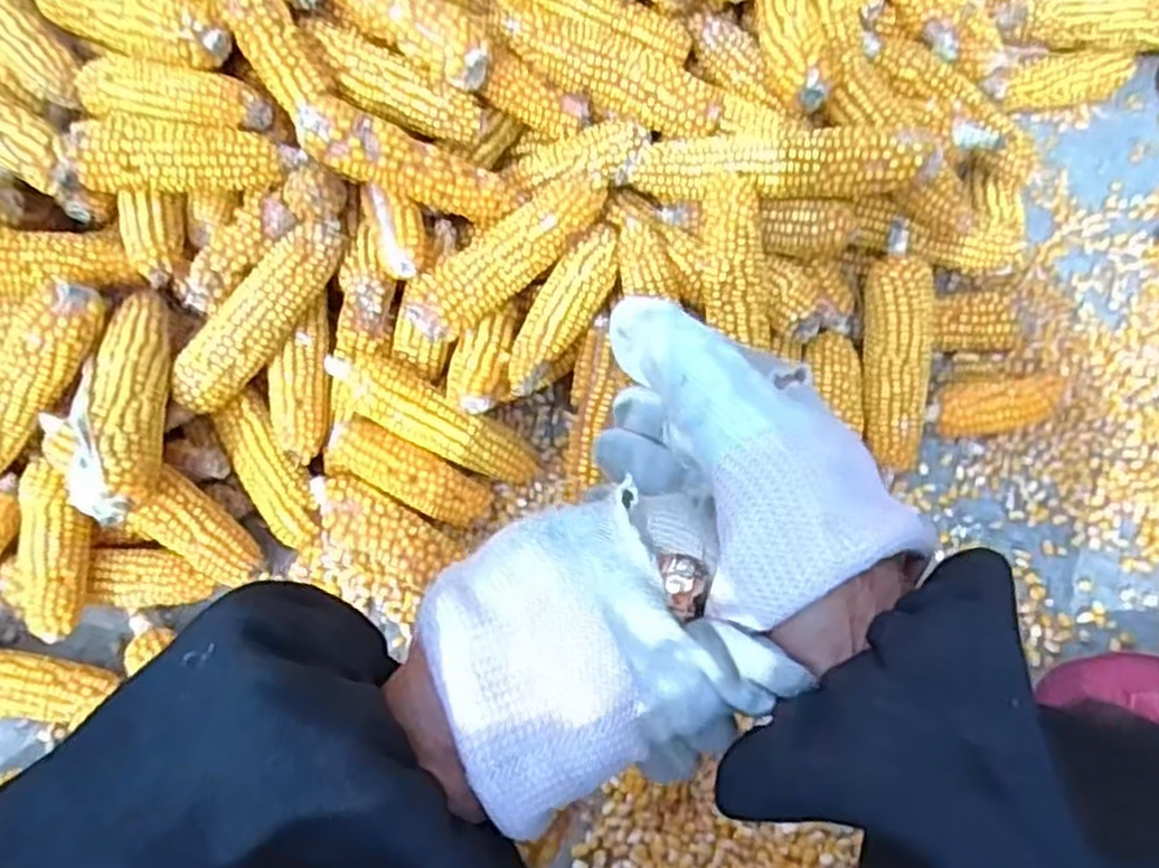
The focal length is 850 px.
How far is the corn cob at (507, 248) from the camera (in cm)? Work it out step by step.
Opposite edges: (413, 325), (606, 183)
Actual span ≈ 18.3 cm
Span in pixels = sqrt((606 - 413)^2 + (325 - 183)^2) = 240 px
Depth = focal length * actual span / span in pixels = 850 * 18.3 / 240 = 64.8 cm
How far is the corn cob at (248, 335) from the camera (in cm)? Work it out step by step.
Opposite edges: (339, 226), (168, 419)
Actual span ≈ 19.5 cm
Span in pixels = sqrt((339 - 168)^2 + (419 - 226)^2) = 258 px
Depth = focal length * actual span / span in pixels = 850 * 19.5 / 258 = 64.2 cm
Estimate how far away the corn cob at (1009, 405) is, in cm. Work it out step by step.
Opposite edges: (937, 410), (1062, 399)
Actual span ≈ 10.2 cm
Span in pixels = sqrt((1062 - 937)^2 + (410 - 399)^2) = 125 px
Depth = focal length * actual span / span in pixels = 850 * 10.2 / 125 = 69.4 cm
